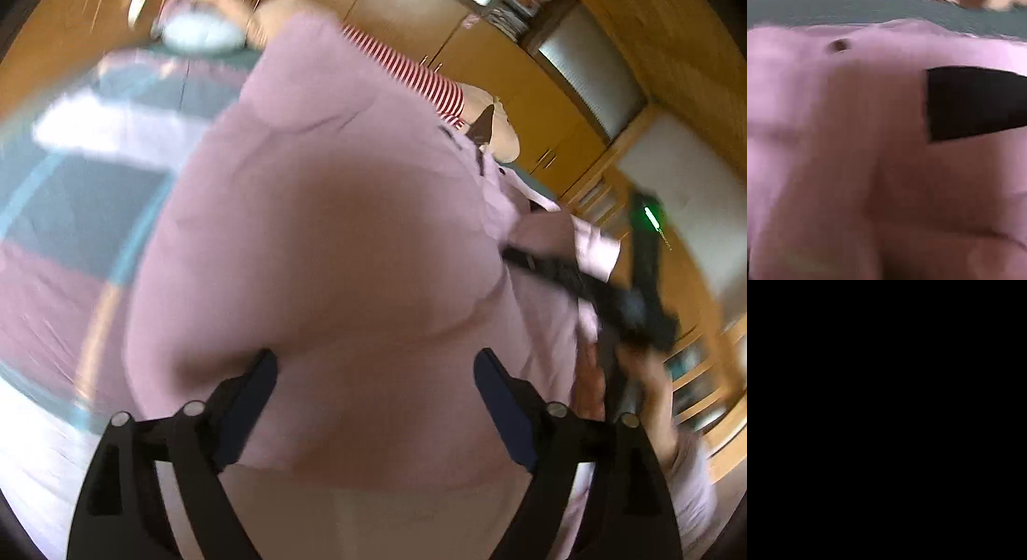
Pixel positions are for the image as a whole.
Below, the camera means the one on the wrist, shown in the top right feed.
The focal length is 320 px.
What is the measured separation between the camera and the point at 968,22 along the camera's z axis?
60.7 cm

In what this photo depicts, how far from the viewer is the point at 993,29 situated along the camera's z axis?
23.17 inches

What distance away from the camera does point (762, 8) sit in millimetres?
651

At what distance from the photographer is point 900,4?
66.0cm

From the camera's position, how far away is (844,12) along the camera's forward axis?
1.997 feet

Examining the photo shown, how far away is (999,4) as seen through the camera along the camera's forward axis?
0.693 meters

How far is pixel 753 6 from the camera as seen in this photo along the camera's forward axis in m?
0.663
